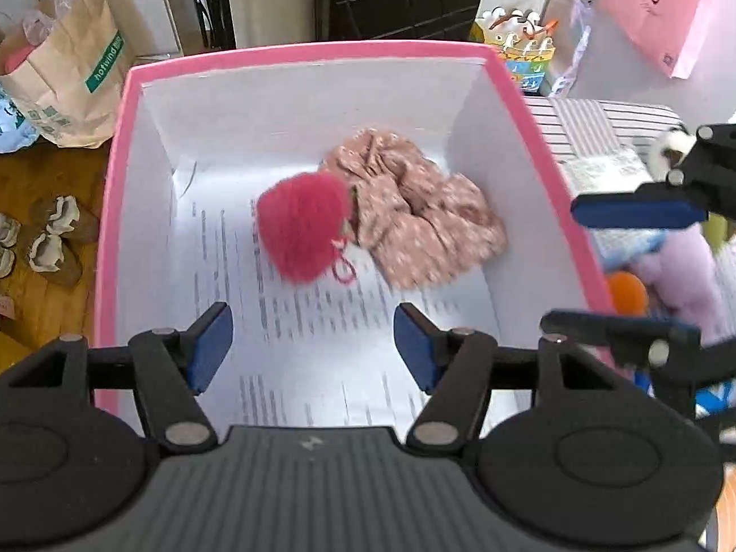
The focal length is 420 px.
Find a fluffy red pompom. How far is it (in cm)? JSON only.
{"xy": [301, 215], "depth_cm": 23.1}
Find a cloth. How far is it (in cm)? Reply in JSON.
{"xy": [427, 225], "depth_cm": 24.3}
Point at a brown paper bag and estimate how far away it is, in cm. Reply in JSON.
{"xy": [75, 74], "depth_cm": 77.5}
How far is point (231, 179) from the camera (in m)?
0.289
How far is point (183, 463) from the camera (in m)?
0.051
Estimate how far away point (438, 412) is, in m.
0.066
